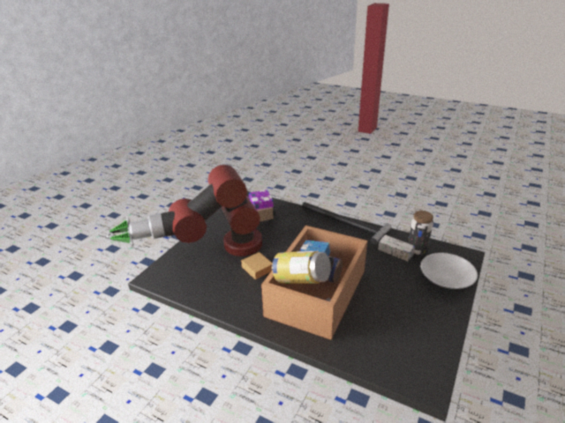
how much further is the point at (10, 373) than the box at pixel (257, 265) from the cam 76cm.
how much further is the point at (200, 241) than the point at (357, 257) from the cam 29cm.
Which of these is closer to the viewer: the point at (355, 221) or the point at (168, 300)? The point at (168, 300).
